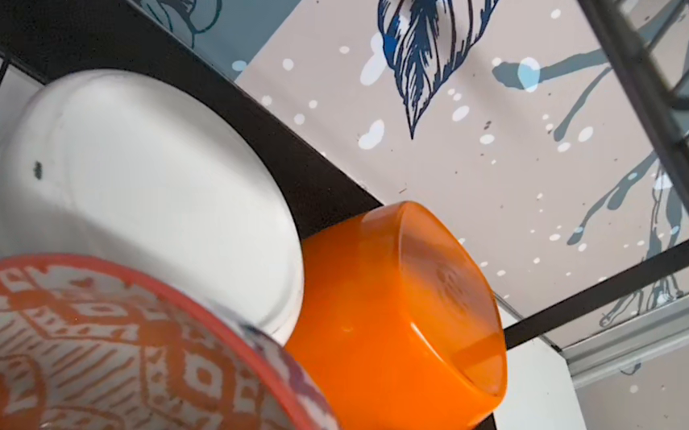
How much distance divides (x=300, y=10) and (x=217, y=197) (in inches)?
9.52

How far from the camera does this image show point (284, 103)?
43.7 cm

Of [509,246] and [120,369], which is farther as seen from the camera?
[509,246]

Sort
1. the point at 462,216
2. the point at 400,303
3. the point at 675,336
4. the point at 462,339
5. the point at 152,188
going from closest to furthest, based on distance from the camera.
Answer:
the point at 152,188, the point at 400,303, the point at 462,339, the point at 462,216, the point at 675,336

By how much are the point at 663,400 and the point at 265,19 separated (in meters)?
0.608

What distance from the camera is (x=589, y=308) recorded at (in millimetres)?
264

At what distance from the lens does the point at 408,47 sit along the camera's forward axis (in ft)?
1.374

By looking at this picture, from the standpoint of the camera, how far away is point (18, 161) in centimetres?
14.1

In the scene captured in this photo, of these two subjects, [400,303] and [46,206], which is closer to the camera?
[46,206]

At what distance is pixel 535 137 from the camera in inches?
19.07

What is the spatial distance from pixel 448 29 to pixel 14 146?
0.332m

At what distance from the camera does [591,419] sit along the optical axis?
0.681m

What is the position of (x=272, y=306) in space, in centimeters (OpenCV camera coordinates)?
(-2.3, 2.9, 18.1)

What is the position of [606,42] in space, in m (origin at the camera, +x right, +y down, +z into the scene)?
(0.038, -0.023, 0.080)

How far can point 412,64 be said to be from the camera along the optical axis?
428 mm

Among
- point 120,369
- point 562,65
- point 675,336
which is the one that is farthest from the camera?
point 675,336

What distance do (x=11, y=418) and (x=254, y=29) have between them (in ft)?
1.034

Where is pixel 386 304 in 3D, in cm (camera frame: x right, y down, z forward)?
(1.6, 3.2, 20.0)

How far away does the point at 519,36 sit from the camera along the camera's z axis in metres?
0.421

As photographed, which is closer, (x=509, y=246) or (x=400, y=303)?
(x=400, y=303)

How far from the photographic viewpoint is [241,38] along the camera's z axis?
40.1cm

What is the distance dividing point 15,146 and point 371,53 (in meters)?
0.310
